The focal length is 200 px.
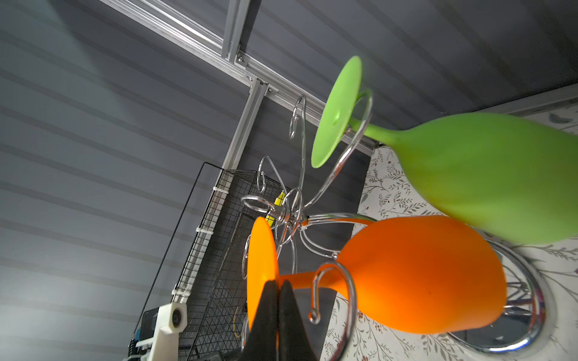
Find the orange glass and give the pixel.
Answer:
(422,274)

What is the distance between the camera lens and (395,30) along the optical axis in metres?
0.315

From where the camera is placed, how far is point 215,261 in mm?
464

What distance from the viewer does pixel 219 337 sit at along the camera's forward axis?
465mm

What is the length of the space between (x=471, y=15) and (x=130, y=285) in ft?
2.307

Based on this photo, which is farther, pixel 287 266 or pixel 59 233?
pixel 287 266

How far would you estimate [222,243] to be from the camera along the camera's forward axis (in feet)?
1.547

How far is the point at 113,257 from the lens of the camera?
1.330 ft

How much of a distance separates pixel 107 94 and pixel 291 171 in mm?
433

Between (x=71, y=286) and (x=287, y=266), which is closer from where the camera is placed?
(x=71, y=286)

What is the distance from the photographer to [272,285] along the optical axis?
0.086 meters

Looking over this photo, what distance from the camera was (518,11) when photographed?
24.7cm

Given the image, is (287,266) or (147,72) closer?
(147,72)

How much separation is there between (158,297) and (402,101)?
0.664 m

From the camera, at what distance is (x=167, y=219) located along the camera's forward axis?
443mm

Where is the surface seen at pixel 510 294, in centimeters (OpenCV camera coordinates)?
(28.9, 13.8, 25.3)

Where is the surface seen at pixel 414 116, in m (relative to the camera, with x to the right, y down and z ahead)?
(0.326, -0.133, 0.485)

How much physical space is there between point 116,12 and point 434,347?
82.9 centimetres
